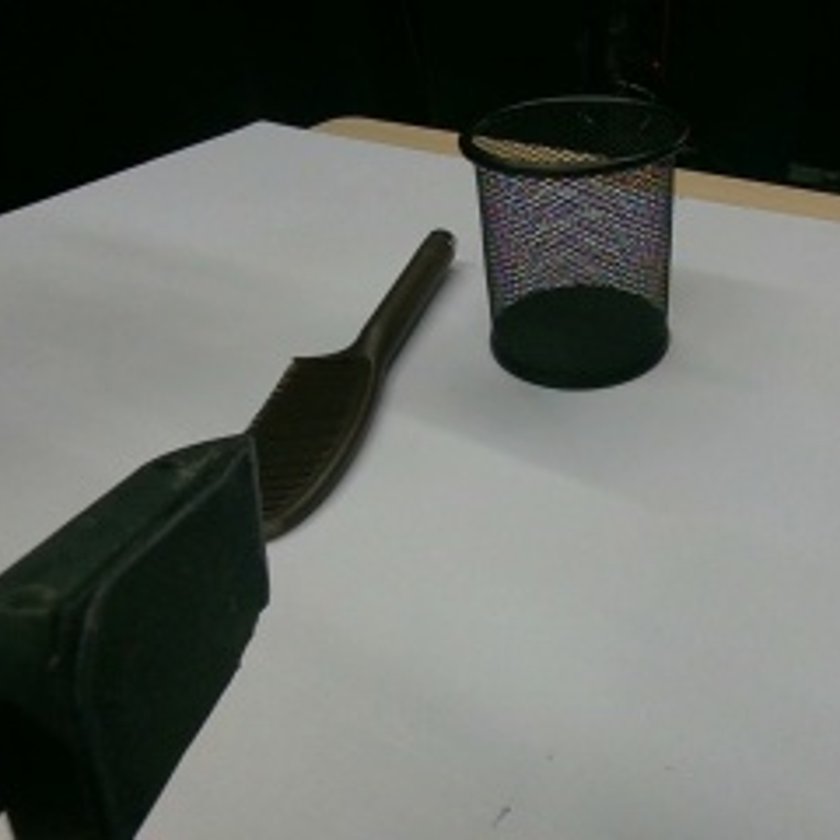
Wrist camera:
Width-wise, the cup comes in at 7 cm.
Along its longest axis, the cup measures 12 cm.
Between the cup and the long handle, the one lying at greater depth is the long handle.
